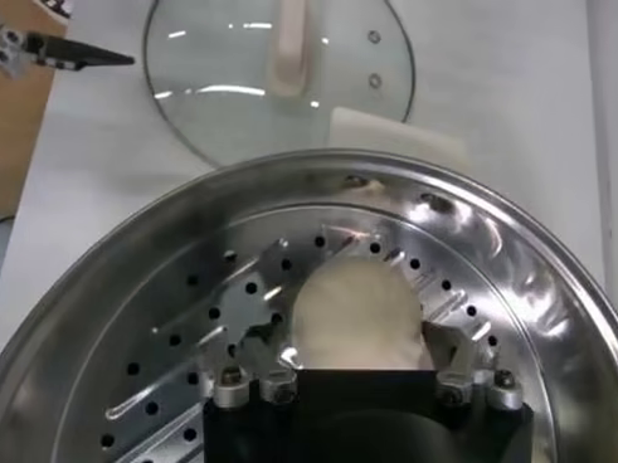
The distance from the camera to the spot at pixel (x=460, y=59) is 18.5 in.
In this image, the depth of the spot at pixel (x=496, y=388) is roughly 5.6 in.
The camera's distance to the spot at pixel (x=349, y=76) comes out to 17.5 in.
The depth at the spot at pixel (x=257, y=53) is 17.2 in.
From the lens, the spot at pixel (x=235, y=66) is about 17.0 in away.
